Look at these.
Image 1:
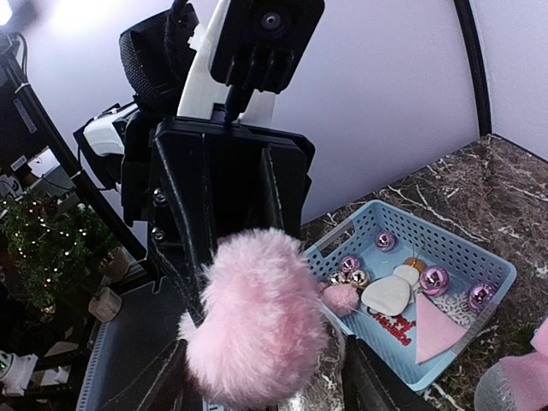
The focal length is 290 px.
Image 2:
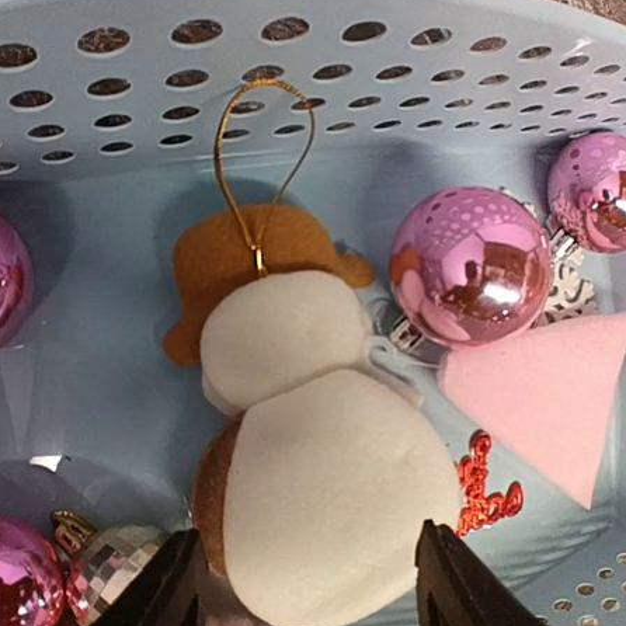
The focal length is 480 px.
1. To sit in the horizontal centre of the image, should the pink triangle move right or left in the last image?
Left.
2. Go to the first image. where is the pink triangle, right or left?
Right.
